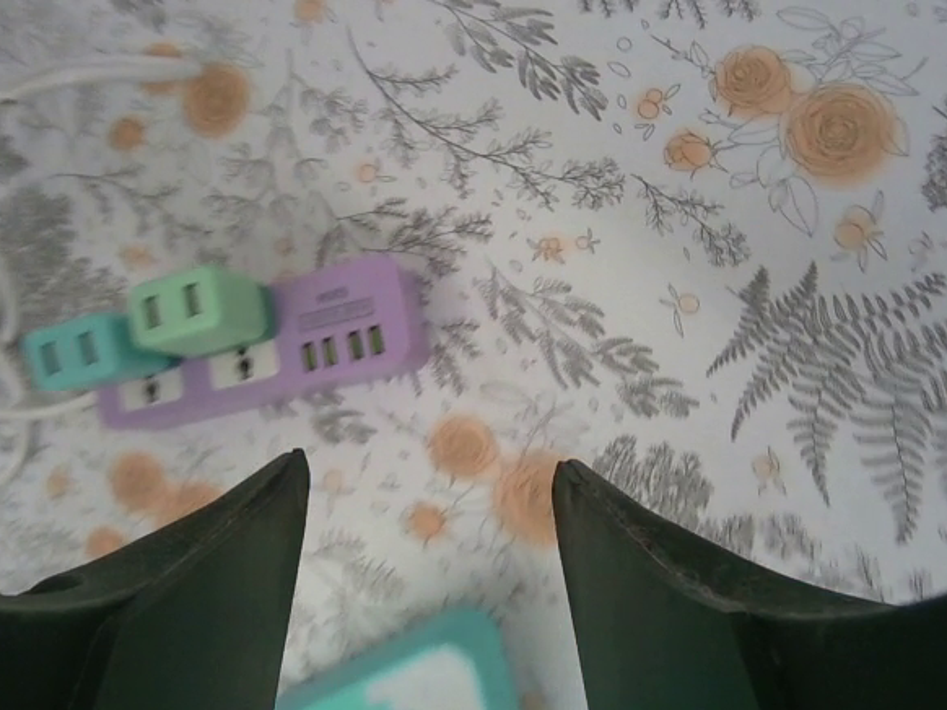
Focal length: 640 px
| the purple socket strip at (349, 316) offset left or right of the gripper | 4 centimetres left |
| the teal plug at (204, 310) horizontal offset from tool tip | 9 centimetres left |
| remaining TCP advance to the purple socket strip at (349, 316) | 12 centimetres |
| tool tip to the teal plug at (204, 310) along axis | 10 centimetres |
